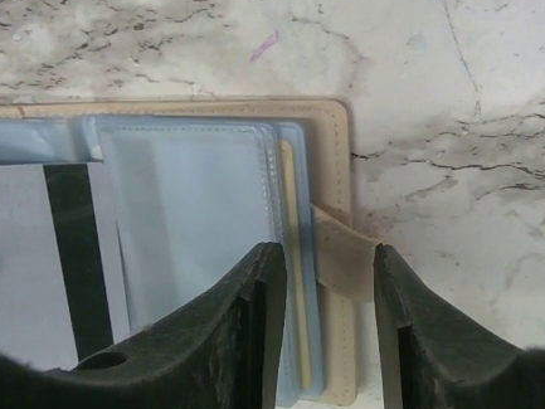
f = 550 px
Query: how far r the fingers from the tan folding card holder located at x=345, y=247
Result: 1.9 cm
